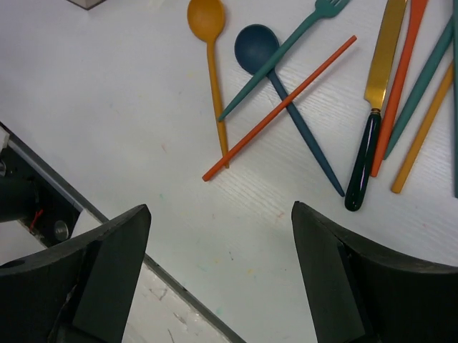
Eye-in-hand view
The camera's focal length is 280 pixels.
the thin teal plastic utensil at 326,12 approach depth from the jaw tips: 18.0 cm
the spoon at 256,43 side relative to gripper (left/right): right
the thin teal plastic utensil at 326,12 side relative to gripper (left/right): right
fingers to the spoon at 256,43 forward along the gripper's pointing direction: 17.5 cm
